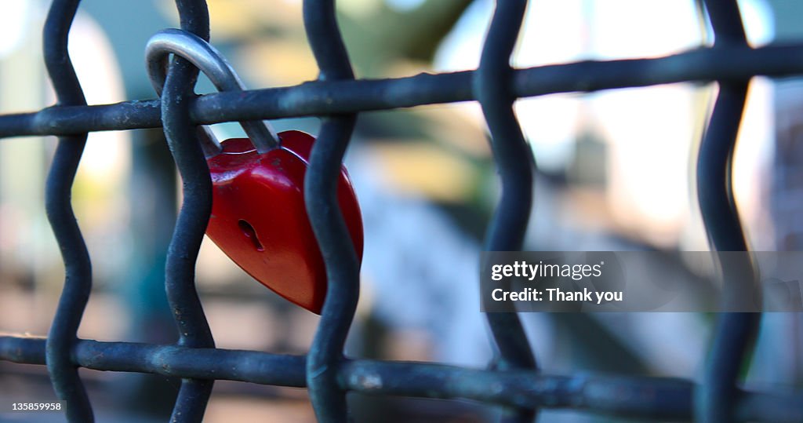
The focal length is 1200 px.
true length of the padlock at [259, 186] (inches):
3
